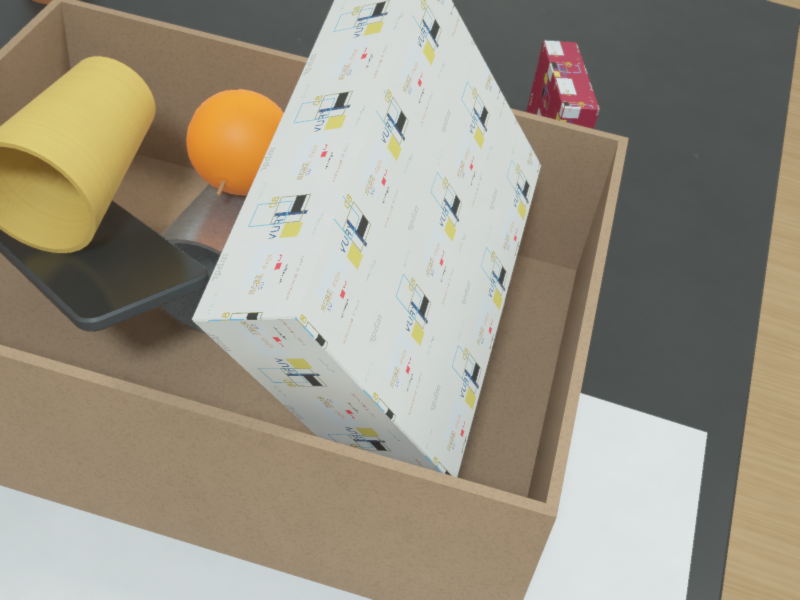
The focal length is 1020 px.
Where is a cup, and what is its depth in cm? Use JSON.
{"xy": [79, 144], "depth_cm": 55.8}
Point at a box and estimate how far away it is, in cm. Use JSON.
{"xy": [379, 235], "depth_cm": 47.4}
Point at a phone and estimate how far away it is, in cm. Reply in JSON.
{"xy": [109, 272], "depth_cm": 57.0}
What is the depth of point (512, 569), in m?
0.493
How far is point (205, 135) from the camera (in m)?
0.606
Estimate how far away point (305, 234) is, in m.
0.446
